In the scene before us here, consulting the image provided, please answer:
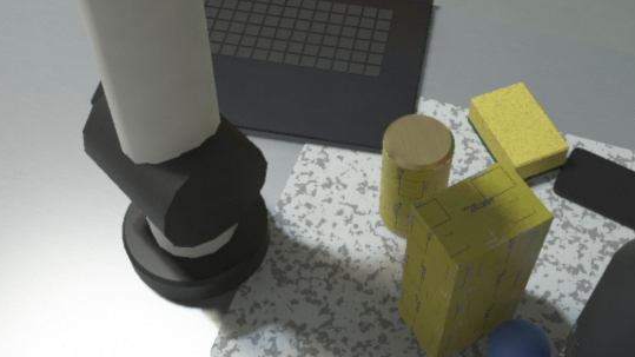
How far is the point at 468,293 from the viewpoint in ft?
2.028

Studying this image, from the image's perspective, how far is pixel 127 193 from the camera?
0.666 m

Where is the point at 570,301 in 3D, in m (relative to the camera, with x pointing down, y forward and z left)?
(0.119, 0.750, -0.246)

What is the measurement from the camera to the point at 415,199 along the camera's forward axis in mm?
738

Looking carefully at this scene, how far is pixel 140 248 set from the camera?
0.760 m

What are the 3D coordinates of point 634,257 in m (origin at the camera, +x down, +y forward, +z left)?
(0.050, 0.489, -0.202)

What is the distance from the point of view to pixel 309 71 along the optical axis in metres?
0.917

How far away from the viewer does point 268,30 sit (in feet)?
3.137

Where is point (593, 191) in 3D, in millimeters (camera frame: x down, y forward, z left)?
(14, 813, -290)

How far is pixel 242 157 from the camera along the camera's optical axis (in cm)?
65.3

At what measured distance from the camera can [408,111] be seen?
879 mm

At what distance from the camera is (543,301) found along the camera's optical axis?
0.751 metres
